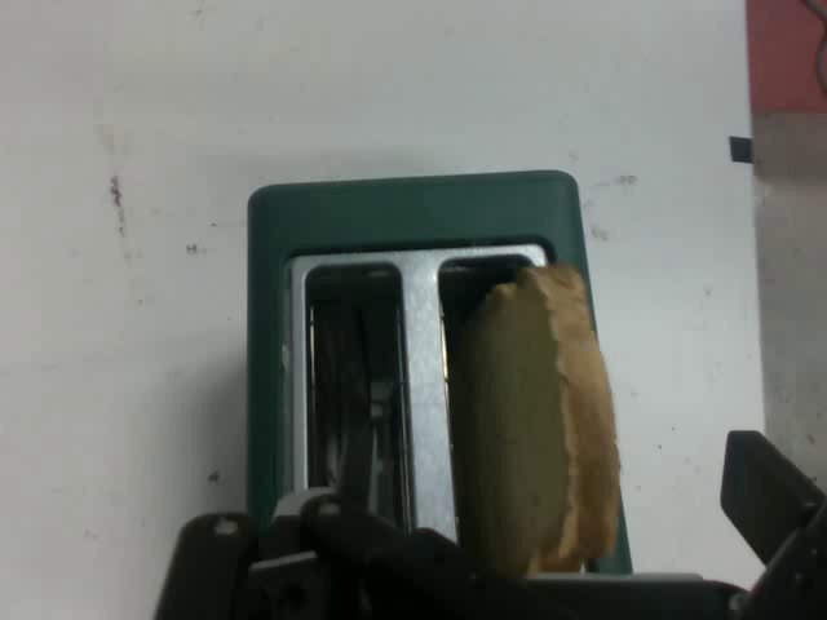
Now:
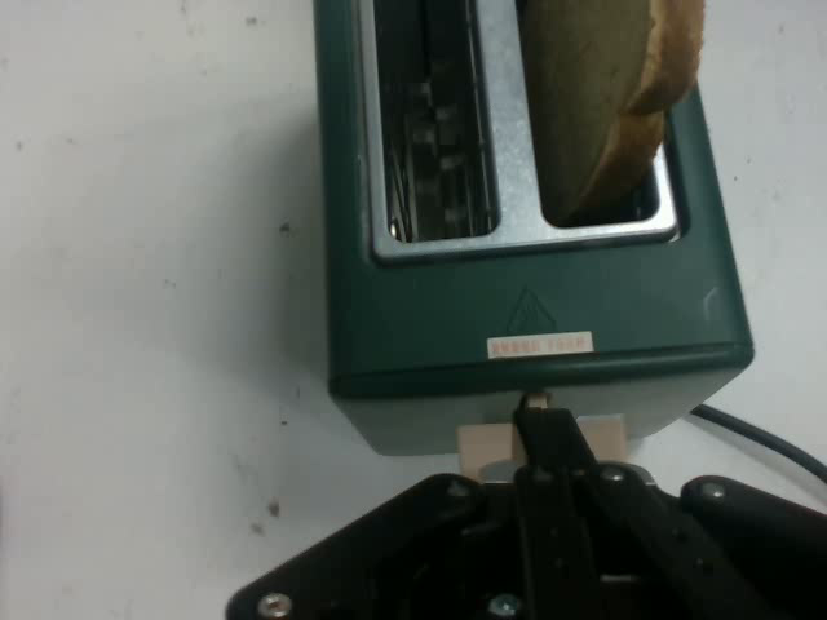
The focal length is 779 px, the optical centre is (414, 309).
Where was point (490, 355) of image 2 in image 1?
out of view
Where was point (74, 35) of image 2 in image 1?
[5, 253]
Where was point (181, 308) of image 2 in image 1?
[100, 564]
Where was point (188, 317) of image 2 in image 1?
[106, 574]
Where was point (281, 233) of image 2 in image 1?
[209, 482]
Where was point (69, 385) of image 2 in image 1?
out of view
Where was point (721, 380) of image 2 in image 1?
out of view
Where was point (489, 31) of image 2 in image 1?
[419, 407]
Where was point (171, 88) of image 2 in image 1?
[104, 317]
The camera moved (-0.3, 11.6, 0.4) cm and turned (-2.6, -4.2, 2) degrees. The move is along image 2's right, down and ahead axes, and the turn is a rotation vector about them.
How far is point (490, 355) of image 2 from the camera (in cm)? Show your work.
In image 1: out of view, so can't triangulate
Depth by eye ≈ 22.8 cm
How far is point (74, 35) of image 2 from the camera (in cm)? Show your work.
In image 1: (5, 253)
Lens distortion: small
Corrected for the turn = (5, 253) rotated by (2.6, 4.2, -2) degrees = (72, 233)
Shift in y = 233 − 35 = 198 px
Pixels from centre = 233 − 309 = -76 px
Depth = (focal length × move down − pixels from centre × move ahead) ÷ shift = (779 × 11.6 − (-76) × 0.4) ÷ 198 = (9036.4 − (-30.4)) ÷ 198 = 9066.8 ÷ 198 = 45.8 cm
